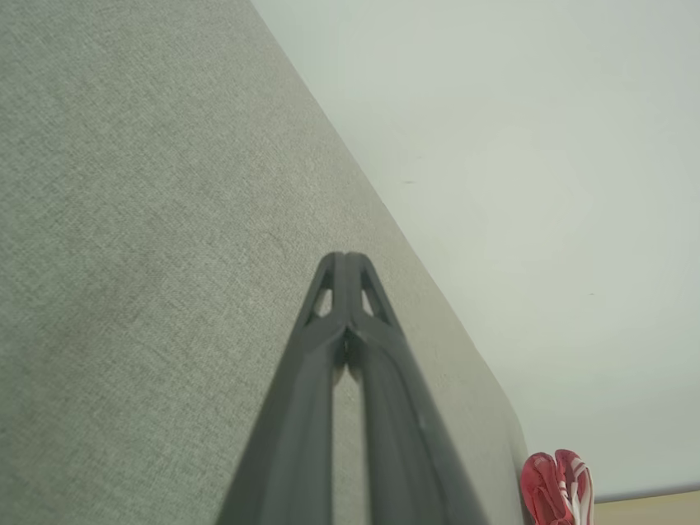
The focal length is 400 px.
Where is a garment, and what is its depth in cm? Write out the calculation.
Pixel: (556, 490)
Edge pixels: (522, 492), (592, 490)
Apparent size = sqrt((592 - 522)^2 + (492 - 490)^2) = 70 px
Real size: about 8.4 cm
Depth = focal length * real size / apparent size = 400 * 8.4 / 70 = 48.0 cm
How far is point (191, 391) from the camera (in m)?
0.177
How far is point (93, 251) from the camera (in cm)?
16.1
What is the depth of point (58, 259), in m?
0.149
